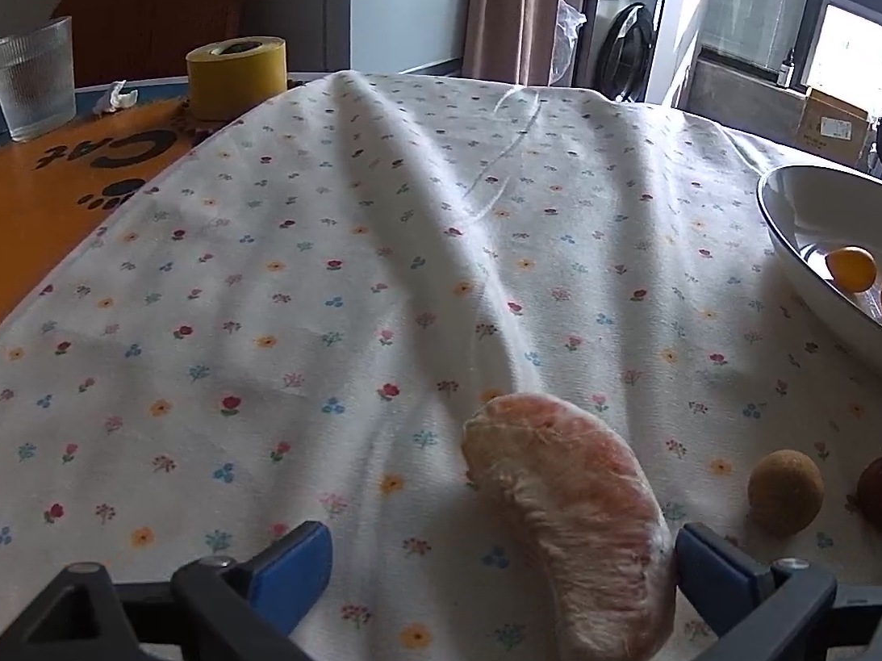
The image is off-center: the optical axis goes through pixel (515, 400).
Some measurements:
Please state where the peeled pink segment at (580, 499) is relative to the camera as three numbers (x, y, z) in centimetres, using axes x right, y down, z forward.
1.9, 2.7, 14.3

Roughly where is the yellow tape roll relative to the camera, in centimetres? Use x right, y down, z forward for the axes and give x, y, z.
-19.6, -22.7, 36.5

